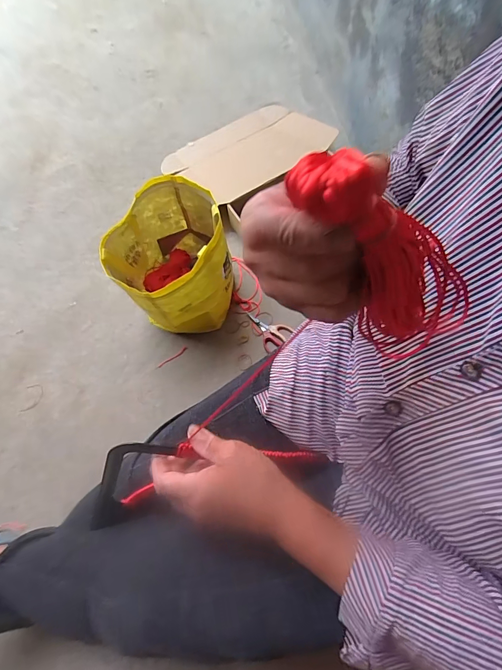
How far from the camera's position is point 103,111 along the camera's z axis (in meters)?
1.173

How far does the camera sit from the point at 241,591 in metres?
0.356

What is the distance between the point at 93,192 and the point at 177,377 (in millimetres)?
594

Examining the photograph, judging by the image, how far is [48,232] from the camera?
1019 millimetres

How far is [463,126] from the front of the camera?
0.280 meters

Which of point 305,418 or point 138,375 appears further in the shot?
point 138,375

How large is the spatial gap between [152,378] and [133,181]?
0.578m

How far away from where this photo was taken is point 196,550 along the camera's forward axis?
371 millimetres

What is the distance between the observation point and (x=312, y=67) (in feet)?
3.757

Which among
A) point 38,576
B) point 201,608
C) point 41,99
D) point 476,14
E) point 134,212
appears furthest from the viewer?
point 41,99

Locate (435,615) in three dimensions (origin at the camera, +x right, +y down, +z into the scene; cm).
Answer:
(13.8, 21.0, 27.5)

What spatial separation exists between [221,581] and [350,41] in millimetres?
1126

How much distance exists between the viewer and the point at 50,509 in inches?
29.34

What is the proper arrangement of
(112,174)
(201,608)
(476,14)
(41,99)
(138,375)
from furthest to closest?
(41,99) → (112,174) → (138,375) → (476,14) → (201,608)

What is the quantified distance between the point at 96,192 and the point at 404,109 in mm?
799

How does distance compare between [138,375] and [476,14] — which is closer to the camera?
[476,14]

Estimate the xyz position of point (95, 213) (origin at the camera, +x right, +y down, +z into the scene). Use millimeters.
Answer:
(-432, -338, 1021)

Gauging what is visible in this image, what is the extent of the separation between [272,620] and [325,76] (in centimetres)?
129.1

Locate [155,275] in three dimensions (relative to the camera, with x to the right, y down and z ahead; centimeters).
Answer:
(-23.5, -14.7, 90.7)

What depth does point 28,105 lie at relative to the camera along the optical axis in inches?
46.71

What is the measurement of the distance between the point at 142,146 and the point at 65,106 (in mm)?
309

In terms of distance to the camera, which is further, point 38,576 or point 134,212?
point 134,212

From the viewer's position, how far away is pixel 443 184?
0.993ft
